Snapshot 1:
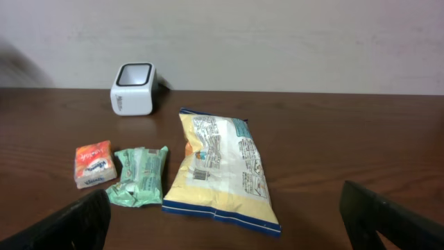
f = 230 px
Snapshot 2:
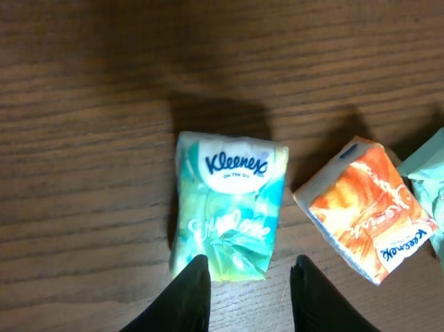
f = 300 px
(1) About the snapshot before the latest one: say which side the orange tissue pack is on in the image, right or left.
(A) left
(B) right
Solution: A
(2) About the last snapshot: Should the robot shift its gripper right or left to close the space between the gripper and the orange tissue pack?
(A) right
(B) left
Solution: A
